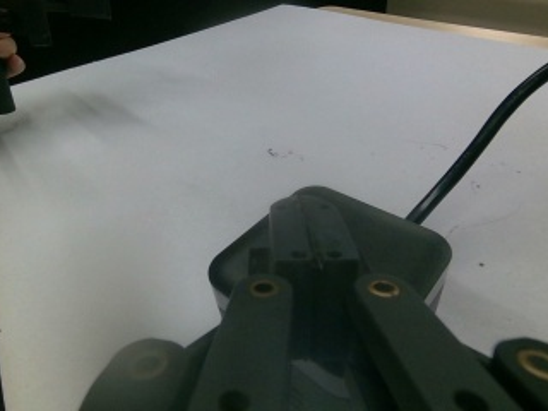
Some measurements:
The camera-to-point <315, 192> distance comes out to 0.133 meters.
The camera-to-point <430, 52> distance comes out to 0.391 meters.
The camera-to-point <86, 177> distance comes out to 0.276 meters.
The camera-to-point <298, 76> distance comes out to 0.380 meters.
